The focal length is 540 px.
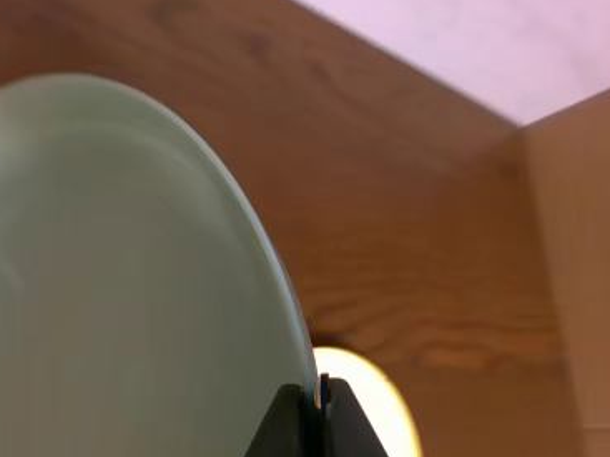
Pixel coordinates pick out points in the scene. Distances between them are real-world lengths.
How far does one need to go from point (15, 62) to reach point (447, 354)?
1.478ft

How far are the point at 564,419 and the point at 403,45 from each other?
48.1 cm

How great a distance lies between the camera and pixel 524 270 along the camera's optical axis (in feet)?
2.276

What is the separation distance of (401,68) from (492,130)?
192 mm

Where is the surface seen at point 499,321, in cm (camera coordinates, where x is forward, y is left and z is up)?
(61.7, -22.2, -10.6)

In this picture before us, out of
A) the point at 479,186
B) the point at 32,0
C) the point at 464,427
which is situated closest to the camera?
the point at 32,0

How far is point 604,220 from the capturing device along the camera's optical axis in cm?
69.5

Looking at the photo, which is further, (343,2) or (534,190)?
(534,190)

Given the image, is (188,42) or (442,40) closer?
(188,42)

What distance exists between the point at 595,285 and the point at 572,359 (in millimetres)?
100

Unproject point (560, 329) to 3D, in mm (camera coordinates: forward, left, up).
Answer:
(705, -334, -132)

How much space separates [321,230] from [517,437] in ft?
1.028

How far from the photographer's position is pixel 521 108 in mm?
767

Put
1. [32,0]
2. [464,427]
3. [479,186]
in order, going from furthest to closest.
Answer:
[479,186]
[464,427]
[32,0]

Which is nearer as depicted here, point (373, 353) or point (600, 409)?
point (373, 353)

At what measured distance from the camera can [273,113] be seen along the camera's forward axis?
494 millimetres

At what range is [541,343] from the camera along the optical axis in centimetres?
66.0

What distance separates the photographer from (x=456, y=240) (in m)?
0.618

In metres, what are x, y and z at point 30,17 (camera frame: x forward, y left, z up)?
(0.373, 0.192, 0.148)

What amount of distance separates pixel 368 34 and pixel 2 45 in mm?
389

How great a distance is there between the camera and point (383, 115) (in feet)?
1.988

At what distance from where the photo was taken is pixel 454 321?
22.25 inches

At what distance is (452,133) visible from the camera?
27.28 inches
